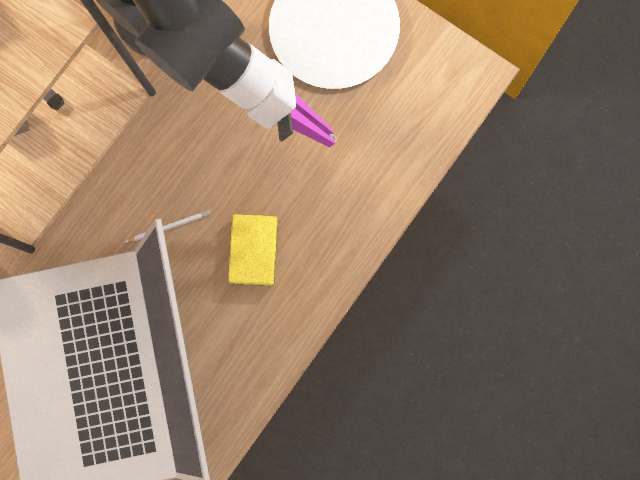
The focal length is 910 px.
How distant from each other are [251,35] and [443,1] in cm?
55.6

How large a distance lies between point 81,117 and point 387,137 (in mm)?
485

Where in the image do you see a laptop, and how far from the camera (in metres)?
[100,370], 1.389 metres

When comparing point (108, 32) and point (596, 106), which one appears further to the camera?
point (596, 106)

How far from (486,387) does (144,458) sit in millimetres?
884

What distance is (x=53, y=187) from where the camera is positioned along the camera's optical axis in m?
1.431

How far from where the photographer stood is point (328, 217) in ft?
4.675

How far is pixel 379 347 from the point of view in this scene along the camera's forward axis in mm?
2012

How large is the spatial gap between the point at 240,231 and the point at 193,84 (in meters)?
0.342

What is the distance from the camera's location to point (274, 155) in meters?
1.441

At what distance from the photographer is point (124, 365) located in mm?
1389

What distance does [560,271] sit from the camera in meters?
2.024

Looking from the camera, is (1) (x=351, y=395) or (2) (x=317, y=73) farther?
(1) (x=351, y=395)

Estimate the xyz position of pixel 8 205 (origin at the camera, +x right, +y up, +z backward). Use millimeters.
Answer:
(-487, 54, -1429)

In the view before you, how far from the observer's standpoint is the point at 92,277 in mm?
1410

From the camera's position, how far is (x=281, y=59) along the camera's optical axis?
56.97 inches

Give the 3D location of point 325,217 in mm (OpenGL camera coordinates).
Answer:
(9, 35, -1425)

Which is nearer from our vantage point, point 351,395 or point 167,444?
point 167,444

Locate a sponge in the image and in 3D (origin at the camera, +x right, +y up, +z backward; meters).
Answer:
(253, 250), at (-0.101, -0.016, -1.392)
